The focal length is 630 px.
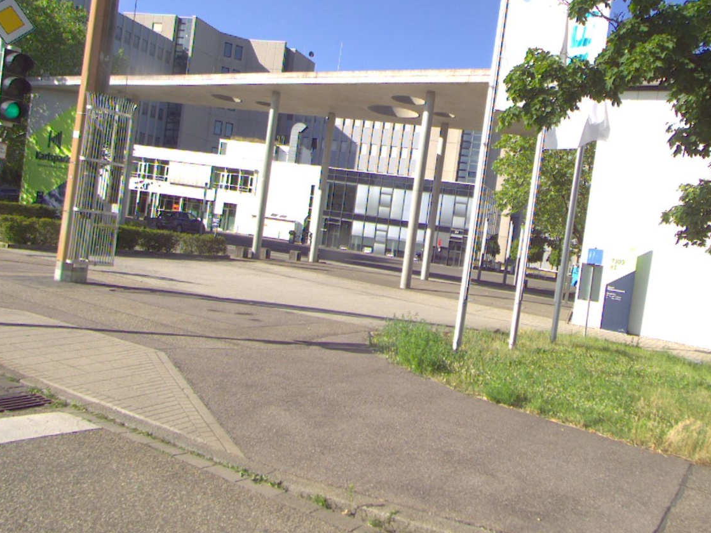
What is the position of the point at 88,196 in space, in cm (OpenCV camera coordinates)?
(-480, -122, 1184)

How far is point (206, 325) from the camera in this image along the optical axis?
9.44 metres

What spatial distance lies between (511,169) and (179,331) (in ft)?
103

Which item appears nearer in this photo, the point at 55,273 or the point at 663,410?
the point at 663,410

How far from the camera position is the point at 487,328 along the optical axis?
14614 mm

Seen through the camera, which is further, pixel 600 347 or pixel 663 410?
pixel 600 347

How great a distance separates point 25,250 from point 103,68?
9.83m

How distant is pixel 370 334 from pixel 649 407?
4.27 meters

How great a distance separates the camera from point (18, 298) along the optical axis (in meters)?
10.2

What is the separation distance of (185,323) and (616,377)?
7.20 m

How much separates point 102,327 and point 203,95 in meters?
27.3

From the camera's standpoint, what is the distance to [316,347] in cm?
870

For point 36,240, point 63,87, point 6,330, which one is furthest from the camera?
point 63,87

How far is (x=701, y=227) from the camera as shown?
33.7 feet

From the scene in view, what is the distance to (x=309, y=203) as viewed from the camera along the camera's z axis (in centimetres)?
6632

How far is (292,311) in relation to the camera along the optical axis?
12492mm

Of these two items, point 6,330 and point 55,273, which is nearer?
point 6,330

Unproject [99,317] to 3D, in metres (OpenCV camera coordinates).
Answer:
(-3.60, 0.70, 9.28)

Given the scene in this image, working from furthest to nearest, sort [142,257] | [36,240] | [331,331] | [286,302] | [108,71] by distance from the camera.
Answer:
1. [142,257]
2. [36,240]
3. [286,302]
4. [108,71]
5. [331,331]

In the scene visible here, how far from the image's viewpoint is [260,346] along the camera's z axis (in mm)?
8340

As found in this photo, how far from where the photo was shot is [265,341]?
28.5 ft

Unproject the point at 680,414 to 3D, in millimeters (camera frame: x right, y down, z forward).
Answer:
(4219, 1846, 7806)

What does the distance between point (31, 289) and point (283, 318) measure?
14.2 ft
